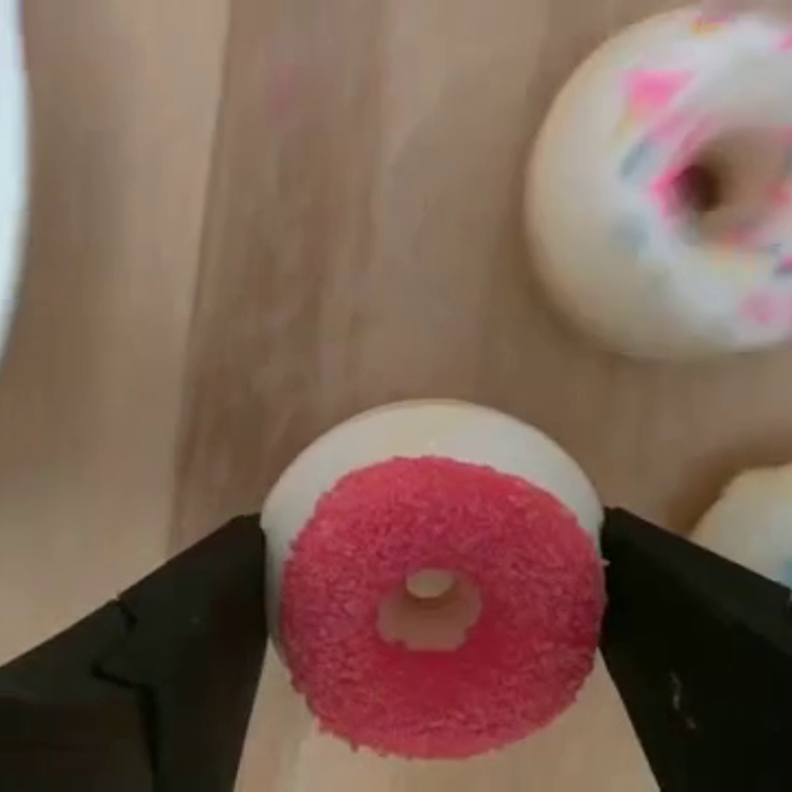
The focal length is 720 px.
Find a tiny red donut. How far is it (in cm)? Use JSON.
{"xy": [425, 513], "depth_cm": 8.4}
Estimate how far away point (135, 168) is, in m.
0.11
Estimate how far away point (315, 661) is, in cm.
8.9
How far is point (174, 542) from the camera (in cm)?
12.3
